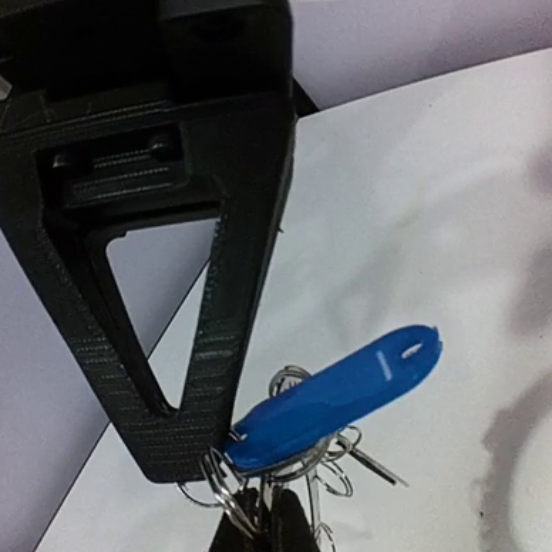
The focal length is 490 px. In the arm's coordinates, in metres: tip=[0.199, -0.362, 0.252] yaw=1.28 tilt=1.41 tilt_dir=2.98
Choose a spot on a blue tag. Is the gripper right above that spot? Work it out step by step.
Blue tag: pixel (286, 424)
Where the gripper would land: below the image
Error right in the image ≈ 0.014 m
Error up in the image ≈ 0.013 m
Image right, in the arm's axes = (cos(yaw), sin(yaw)) = (cos(1.28), sin(1.28)) = (0.287, 0.958)
Image up, in the arm's axes = (-sin(yaw), cos(yaw)) = (-0.958, 0.287)
Move = error right × image right + error up × image up = 0.014 × (0.287, 0.958) + 0.013 × (-0.958, 0.287) = (-0.008, 0.017) m
New position = tip + move = (0.199, -0.362) + (-0.008, 0.017) = (0.191, -0.345) m
Length of the move = √((-0.008)² + 0.017²) = 0.019 m
Lined up (within 0.02 m)? 0.019 < 0.02, so yes
